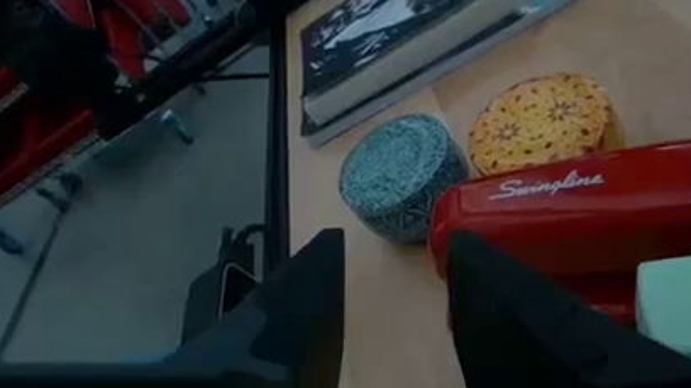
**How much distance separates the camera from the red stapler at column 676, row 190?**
about 0.158 m

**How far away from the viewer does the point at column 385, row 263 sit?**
about 0.292 m

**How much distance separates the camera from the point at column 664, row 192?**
about 0.159 m

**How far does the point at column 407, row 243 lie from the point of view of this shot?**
about 0.289 m

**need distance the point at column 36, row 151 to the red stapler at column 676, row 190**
about 2.665 m

